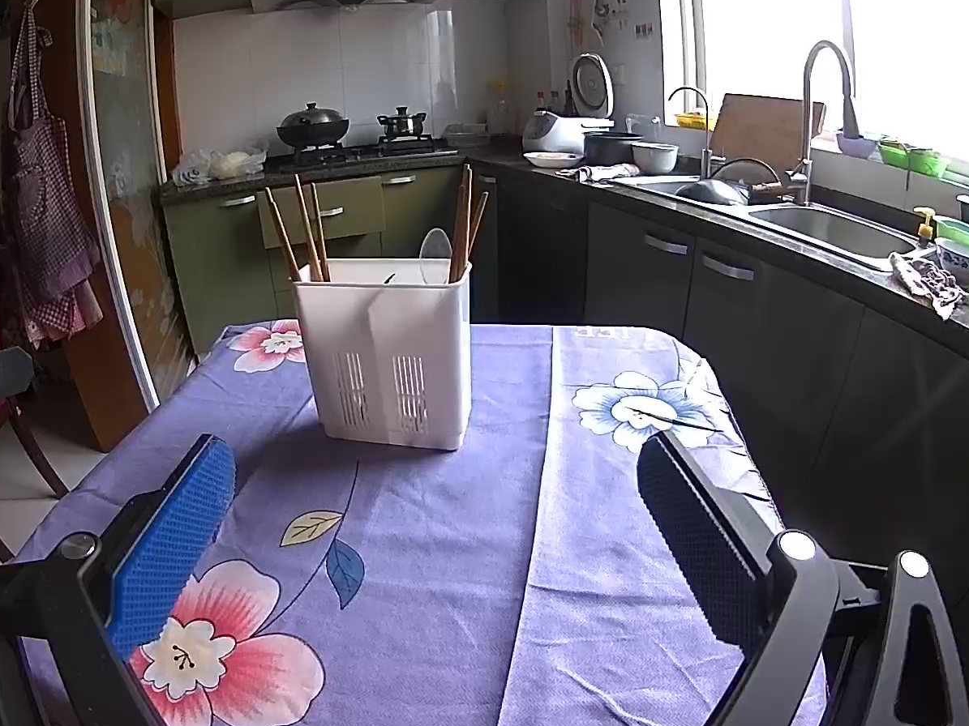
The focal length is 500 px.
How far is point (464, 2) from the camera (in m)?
2.298
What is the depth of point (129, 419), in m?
1.446
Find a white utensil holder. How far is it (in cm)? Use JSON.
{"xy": [386, 338], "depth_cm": 39.3}
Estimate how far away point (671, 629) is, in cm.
23.4
